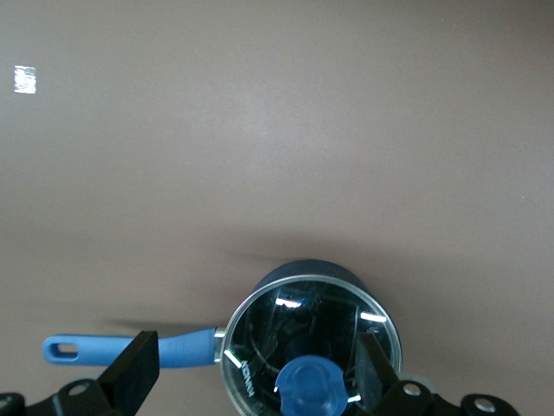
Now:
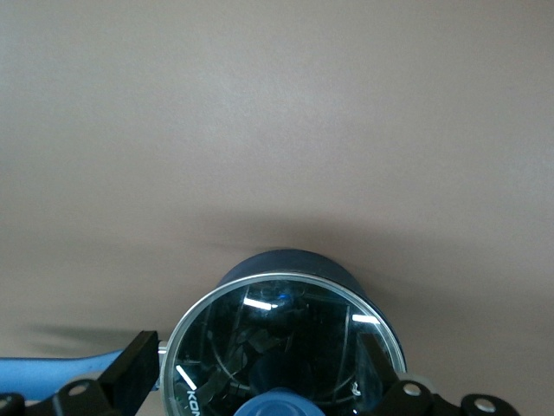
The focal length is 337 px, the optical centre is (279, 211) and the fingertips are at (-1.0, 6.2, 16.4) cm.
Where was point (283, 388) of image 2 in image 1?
[313, 354]
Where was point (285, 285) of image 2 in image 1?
[312, 284]
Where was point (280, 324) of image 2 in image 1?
[305, 314]
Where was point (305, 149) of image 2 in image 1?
[325, 183]
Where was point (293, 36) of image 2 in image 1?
[315, 98]
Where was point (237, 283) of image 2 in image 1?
[276, 283]
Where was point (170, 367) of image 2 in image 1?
[227, 346]
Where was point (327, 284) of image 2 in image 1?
[345, 285]
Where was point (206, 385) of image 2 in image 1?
[251, 363]
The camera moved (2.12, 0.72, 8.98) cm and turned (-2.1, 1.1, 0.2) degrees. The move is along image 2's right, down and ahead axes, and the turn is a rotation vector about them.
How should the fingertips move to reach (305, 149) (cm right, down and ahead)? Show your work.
In image 1: (325, 183)
Lens distortion: small
Without the rotation = (325, 183) rotated by (2.1, -1.1, -0.2) degrees = (318, 170)
Disparity in y = 170 - 149 = 21 px
Pixels from centre = 170 - 211 = -41 px
Depth = (focal length · move down - pixels from centre · move ahead) / disparity = (337 · 0.72 - (-41) · 8.98) / 21 = (242.64 - (-368.18)) / 21 = 610.82 / 21 = 29.1 cm
Right of the camera = (x - centre x) · depth / focal length = (305 - 279) · 29.1 / 337 = 2.2 cm
Down from the camera = (y - centre y) · depth / focal length = (149 - 211) · 29.1 / 337 = -5.4 cm
From the fingertips = (right, down, depth) - fingertips = (2.2, -5.4, 29.1) - (-1.0, 6.2, 16.4) = (3.2, -11.6, 12.7) cm
Between the fingers? no
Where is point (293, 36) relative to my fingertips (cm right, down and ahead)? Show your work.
In image 1: (315, 98)
Lens distortion: small
Without the rotation = (315, 98) rotated by (2.1, -1.1, -0.2) degrees = (308, 84)
Disparity in y = 84 - 36 = 48 px
Pixels from centre = 84 - 211 = -127 px
Depth = (focal length · move down - pixels from centre · move ahead) / disparity = (337 · 0.72 - (-127) · 8.98) / 48 = (242.64 - (-1140.46)) / 48 = 1383.1 / 48 = 28.8 cm
Right of the camera ≈ 1.1 cm
Down from the camera ≈ -15.1 cm
From the fingertips = (right, down, depth) - fingertips = (1.1, -15.1, 28.8) - (-1.0, 6.2, 16.4) = (2.1, -21.3, 12.4) cm
Between the fingers? no
